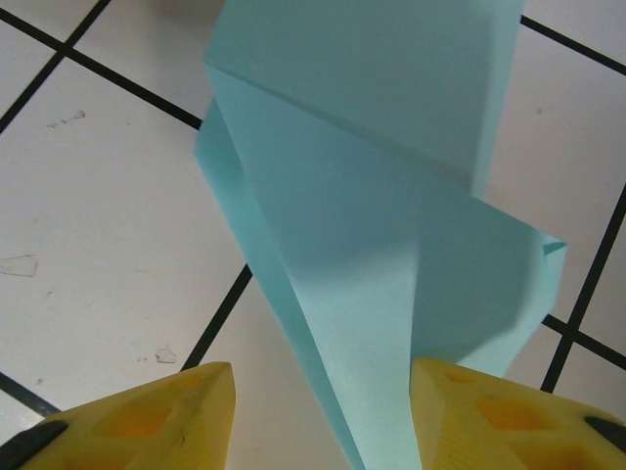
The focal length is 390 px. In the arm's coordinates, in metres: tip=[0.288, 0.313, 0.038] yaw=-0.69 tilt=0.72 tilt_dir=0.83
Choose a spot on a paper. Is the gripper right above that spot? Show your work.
Paper: at (348, 264)
Spot straight below the gripper: (317, 373)
Error right in the picture ≈ 0.009 m
Error up in the picture ≈ 0.031 m
Picture right, in the arm's axes = (cos(yaw), sin(yaw)) = (cos(-0.69), sin(-0.69)) = (0.771, -0.637)
Picture up, in the arm's axes = (-sin(yaw), cos(yaw)) = (0.637, 0.771)
Move = error right × picture right + error up × picture up = 0.009 × (0.771, -0.637) + 0.031 × (0.637, 0.771) = (0.027, 0.018) m
New position = tip + move = (0.288, 0.313) + (0.027, 0.018) = (0.315, 0.331) m
Length of the move = √(0.027² + 0.018²) = 0.032 m
Lined up (within 0.02 m)? 0.032 ≥ 0.02, so no
